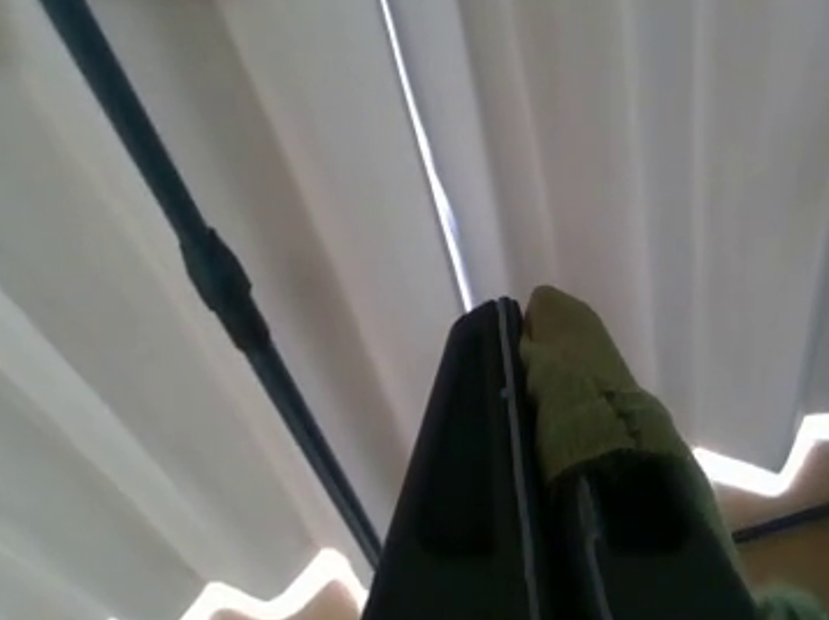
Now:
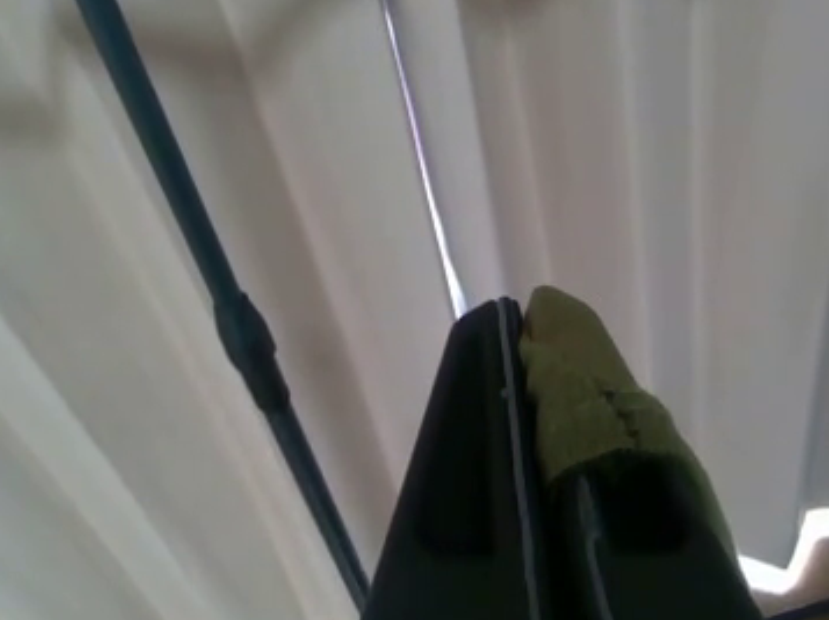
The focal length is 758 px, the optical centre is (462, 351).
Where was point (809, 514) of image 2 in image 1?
[805, 419]
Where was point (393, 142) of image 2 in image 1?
[370, 52]
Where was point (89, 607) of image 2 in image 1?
[92, 532]
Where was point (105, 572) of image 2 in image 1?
[105, 498]
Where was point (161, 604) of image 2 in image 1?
[164, 527]
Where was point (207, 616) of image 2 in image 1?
[210, 537]
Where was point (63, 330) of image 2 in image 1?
[33, 265]
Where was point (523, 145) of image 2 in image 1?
[513, 48]
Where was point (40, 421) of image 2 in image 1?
[21, 357]
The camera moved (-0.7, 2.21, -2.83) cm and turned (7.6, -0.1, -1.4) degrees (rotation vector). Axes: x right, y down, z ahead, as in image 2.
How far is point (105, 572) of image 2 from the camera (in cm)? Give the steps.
In image 1: (105, 498)
Lens distortion: small
Corrected for the turn = (105, 498) rotated by (-7.6, 0.1, 1.4) degrees = (89, 596)
Disparity in y = 596 - 572 = 24 px
Pixels from centre = 596 - 351 = 245 px
Depth = (focal length · move down - pixels from centre · move ahead) / disparity = (758 · 2.21 - 245 · (-2.83)) / 24 = (1675.18 - (-693.35)) / 24 = 2368.53 / 24 = 98.7 cm
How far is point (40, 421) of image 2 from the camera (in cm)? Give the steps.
In image 1: (21, 357)
Lens distortion: small
Corrected for the turn = (21, 357) rotated by (-7.6, 0.1, 1.4) degrees = (18, 447)
Disparity in y = 447 - 421 = 26 px
Pixels from centre = 447 - 351 = 96 px
Depth = (focal length · move down - pixels from centre · move ahead) / disparity = (758 · 2.21 - 96 · (-2.83)) / 26 = (1675.18 - (-271.68)) / 26 = 1946.86 / 26 = 74.9 cm
